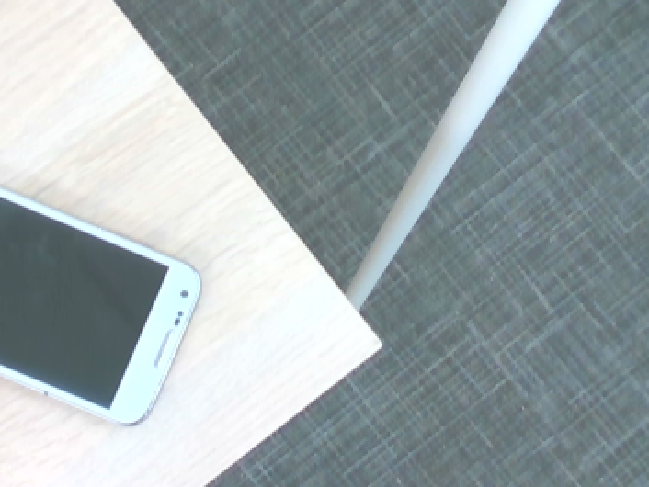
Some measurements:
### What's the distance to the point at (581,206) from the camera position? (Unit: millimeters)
about 1213 millimeters

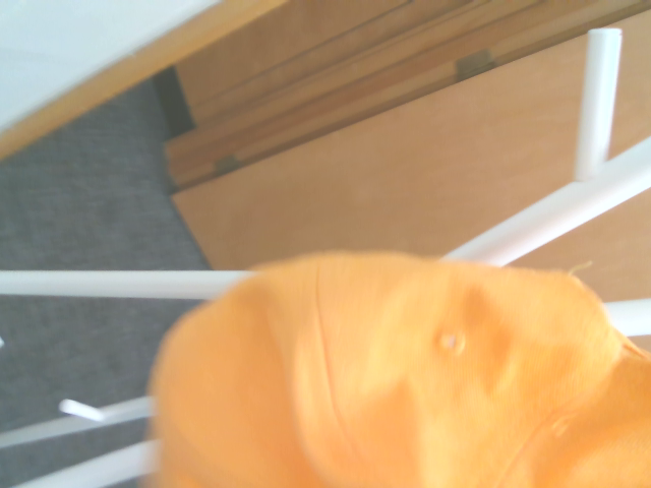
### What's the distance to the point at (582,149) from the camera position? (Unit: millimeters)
about 274 millimeters

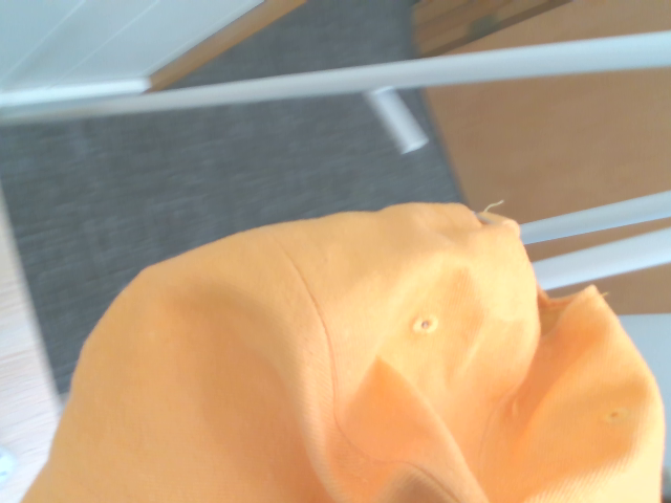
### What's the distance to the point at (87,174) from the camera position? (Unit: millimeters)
about 1250 millimeters

